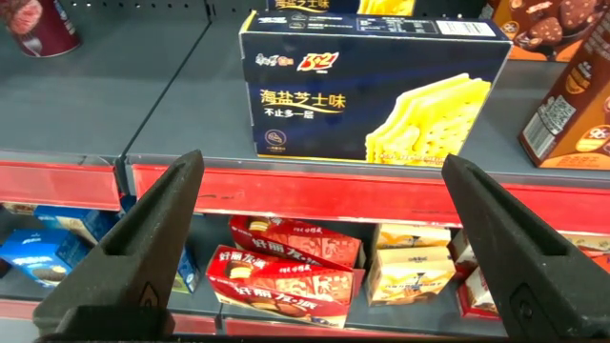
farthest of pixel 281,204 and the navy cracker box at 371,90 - Pixel 281,204.
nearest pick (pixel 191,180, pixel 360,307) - Pixel 191,180.
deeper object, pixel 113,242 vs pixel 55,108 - Pixel 55,108.
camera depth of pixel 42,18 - 34.1 centimeters.
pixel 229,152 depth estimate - 25.3 centimeters.
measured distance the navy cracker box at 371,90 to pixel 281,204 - 11.4 centimeters.
